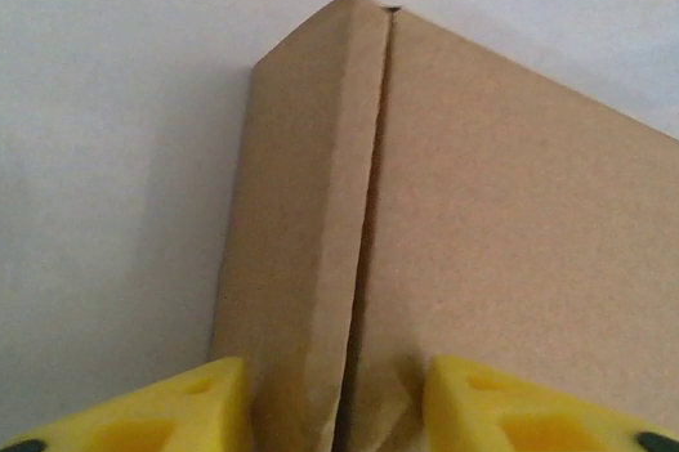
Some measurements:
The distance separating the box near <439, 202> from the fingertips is 3.9 cm.
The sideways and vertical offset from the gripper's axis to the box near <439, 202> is 1.9 cm right and 3.0 cm up.
